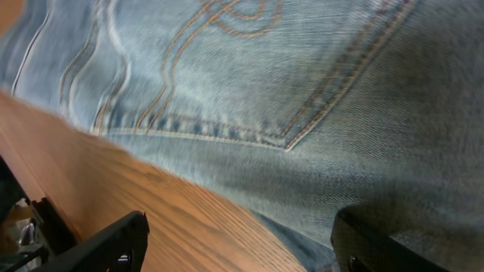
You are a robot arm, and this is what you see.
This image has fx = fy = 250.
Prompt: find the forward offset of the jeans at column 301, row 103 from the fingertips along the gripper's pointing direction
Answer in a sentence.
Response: Projected onto the approach axis, the distance from the fingertips to the jeans at column 301, row 103 comes to 2.3 inches.

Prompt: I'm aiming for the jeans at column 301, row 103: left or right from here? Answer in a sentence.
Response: The lateral correction needed for the jeans at column 301, row 103 is to the right.

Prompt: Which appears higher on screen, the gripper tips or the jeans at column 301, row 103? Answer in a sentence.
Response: In the picture, the jeans at column 301, row 103 appears higher than the gripper tips.

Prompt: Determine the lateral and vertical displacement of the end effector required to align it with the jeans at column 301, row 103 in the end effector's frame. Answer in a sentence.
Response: To line the gripper up with the jeans at column 301, row 103 in its own frame, it should move 1.3 inches right and 1.2 inches up.

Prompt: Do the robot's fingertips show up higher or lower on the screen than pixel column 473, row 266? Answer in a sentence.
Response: In the shot, the robot's fingertips appear higher than pixel column 473, row 266.

